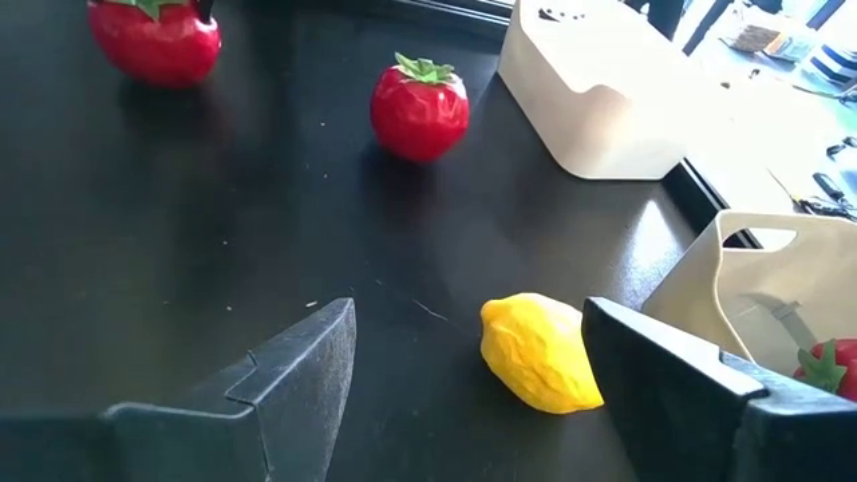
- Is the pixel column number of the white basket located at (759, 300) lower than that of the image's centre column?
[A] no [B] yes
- A
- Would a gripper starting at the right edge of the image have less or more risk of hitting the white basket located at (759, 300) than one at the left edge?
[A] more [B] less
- A
